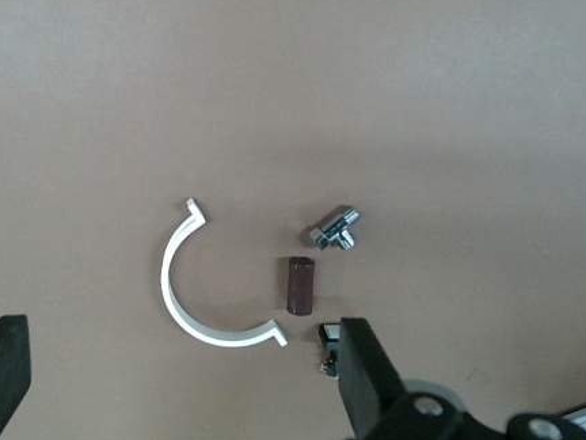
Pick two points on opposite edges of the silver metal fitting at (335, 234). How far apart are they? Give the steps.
Physical span ≈ 5.6 cm
Opposite edges: (318, 248), (357, 219)
Span in pixels = √((357 - 318)² + (248 - 219)²) = 49 px
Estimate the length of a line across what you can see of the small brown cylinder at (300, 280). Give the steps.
Physical span ≈ 6.7 cm
Opposite edges: (299, 315), (301, 257)
Span in pixels = √((301 - 299)² + (315 - 257)²) = 58 px
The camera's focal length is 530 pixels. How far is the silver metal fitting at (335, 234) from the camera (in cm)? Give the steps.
Distance from the camera = focal length · physical span / span in pixels = 530 · 5.6 / 49 = 60.6 cm
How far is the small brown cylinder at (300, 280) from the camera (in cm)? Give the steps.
Distance from the camera = focal length · physical span / span in pixels = 530 · 6.7 / 58 = 61.2 cm
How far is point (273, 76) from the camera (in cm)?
58.5
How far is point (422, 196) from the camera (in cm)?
61.1
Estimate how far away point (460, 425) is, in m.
0.101
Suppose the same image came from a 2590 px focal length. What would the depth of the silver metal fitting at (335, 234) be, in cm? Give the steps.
Distance from the camera = focal length · physical span / span in pixels = 2590 · 5.6 / 49 = 296.0 cm
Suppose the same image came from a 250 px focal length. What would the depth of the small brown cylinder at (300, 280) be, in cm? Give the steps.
Distance from the camera = focal length · physical span / span in pixels = 250 · 6.7 / 58 = 28.9 cm
